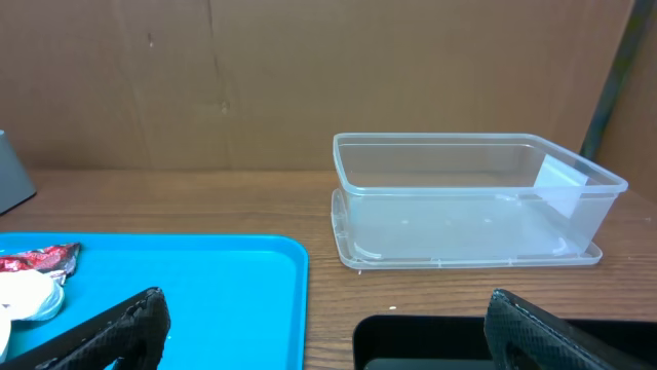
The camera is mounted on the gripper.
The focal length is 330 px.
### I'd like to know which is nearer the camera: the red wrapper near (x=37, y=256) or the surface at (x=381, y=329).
the surface at (x=381, y=329)

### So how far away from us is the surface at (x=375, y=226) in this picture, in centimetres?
36.5 cm

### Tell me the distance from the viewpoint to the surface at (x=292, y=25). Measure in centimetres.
51.8 cm

